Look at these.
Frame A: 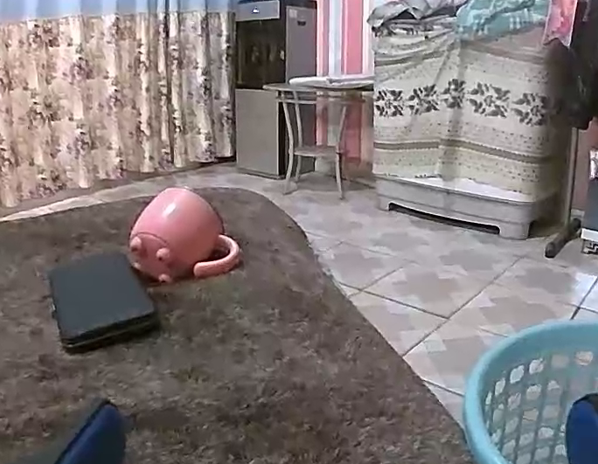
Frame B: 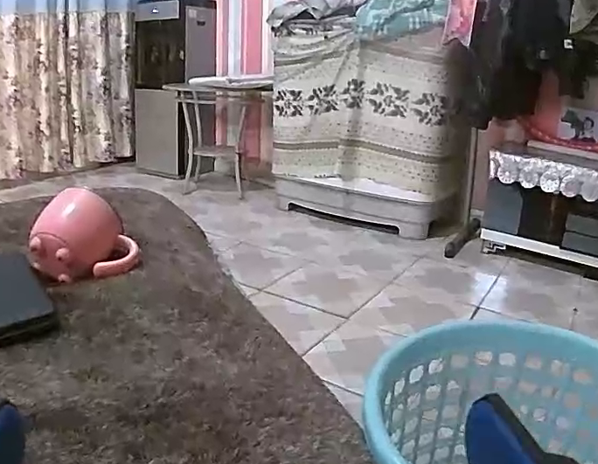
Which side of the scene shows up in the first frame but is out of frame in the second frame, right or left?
Left.
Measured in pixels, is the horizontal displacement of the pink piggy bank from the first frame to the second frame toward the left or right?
Left.
